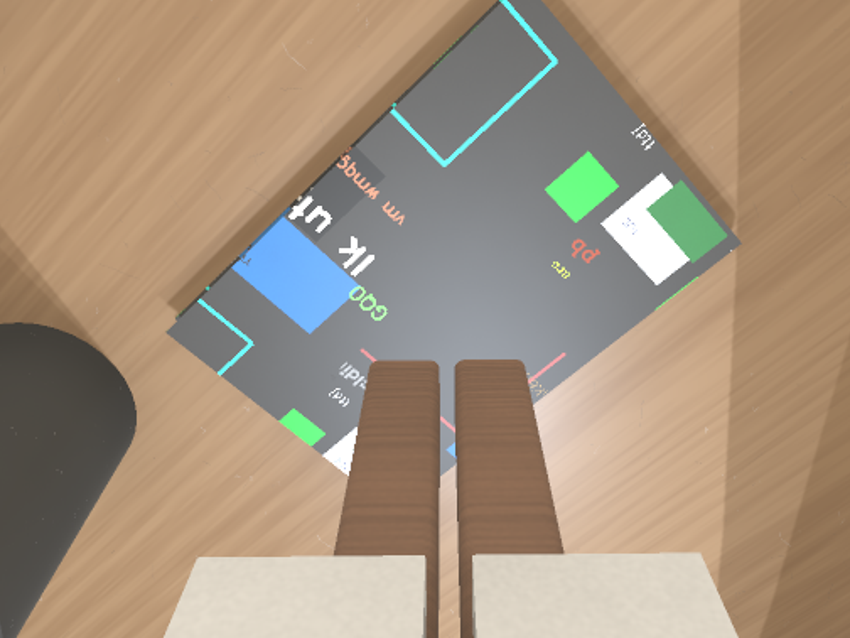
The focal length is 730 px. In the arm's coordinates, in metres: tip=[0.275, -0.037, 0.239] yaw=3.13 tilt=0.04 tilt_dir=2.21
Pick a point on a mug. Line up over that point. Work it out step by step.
Mug: at (0, 488)
Where the gripper would land: (434, 159)
Gap right in the picture ≈ -0.132 m
Gap up in the picture ≈ -0.081 m
Picture right, in the arm's axes = (cos(yaw), sin(yaw)) = (cos(3.13), sin(3.13)) = (-1.000, 0.012)
Picture up, in the arm's axes = (-sin(yaw), cos(yaw)) = (-0.012, -1.000)
Move = gap right · picture right + gap up · picture up = -0.132 · (-1.000, 0.012) + (-0.081) · (-0.012, -1.000) = (0.133, 0.079) m
Goal = tip + move = (0.275, -0.037) + (0.133, 0.079) = (0.408, 0.042) m
Length of the move = √(0.133² + 0.079²) = 0.155 m
Lined up already (within 0.02 m)? 0.155 ≥ 0.02, so no
